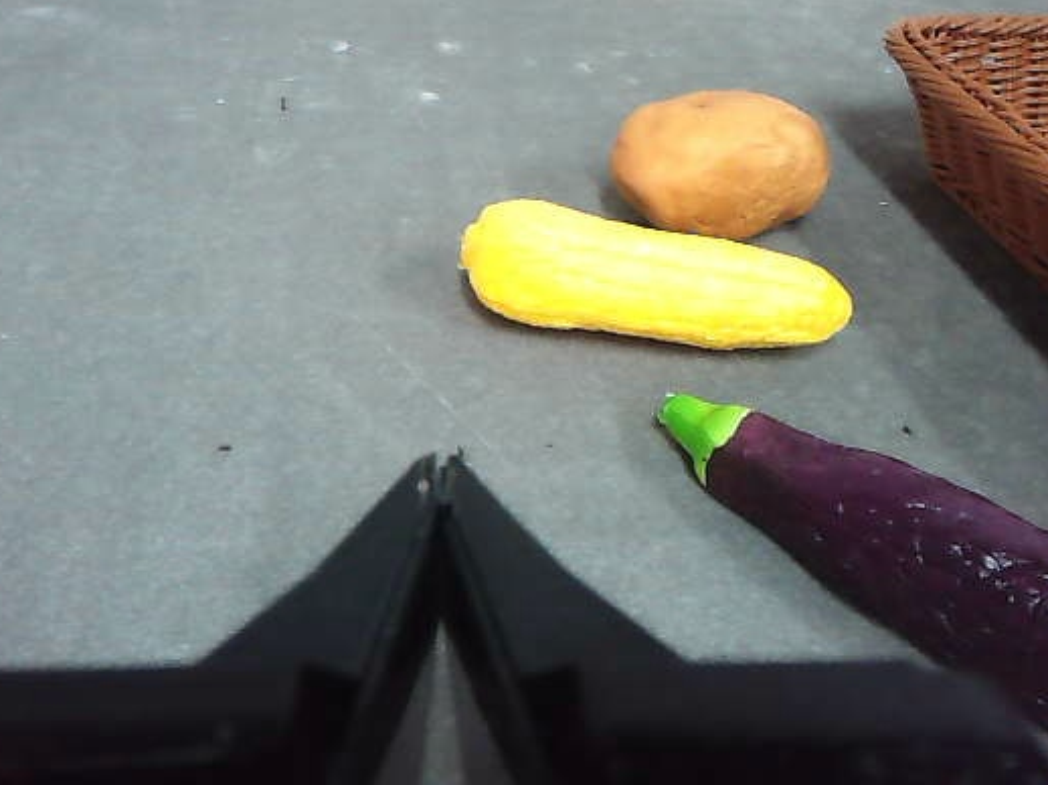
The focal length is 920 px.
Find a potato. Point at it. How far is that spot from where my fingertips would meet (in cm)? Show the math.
Where the fingertips would meet: pixel (437, 486), depth ≈ 13.3 cm
Potato: pixel (709, 162), depth ≈ 35.1 cm
Ahead = object depth - fingertip depth = 35.1 - 13.3 = 21.8 cm
Right of the fingertips ≈ 10.3 cm
Down from the fingertips ≈ -8.0 cm
Distance = √(ahead² + right² + down²) = √(21.8² + 10.3² + (-8.0)²) = 25.4 cm
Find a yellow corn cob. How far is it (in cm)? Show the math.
Position in the image: (559, 268)
Opposite edges: (461, 246), (843, 327)
Size in the image = √((843 - 461)² + (327 - 246)²) = 390 px
True size ≈ 13.3 cm
Distance = focal length · true size / size in the image = 920 · 13.3 / 390 = 31.4 cm
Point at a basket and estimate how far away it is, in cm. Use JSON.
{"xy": [1000, 162], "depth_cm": 34.7}
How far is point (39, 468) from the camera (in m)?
0.27
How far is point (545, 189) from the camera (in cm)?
41.6
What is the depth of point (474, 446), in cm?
28.5
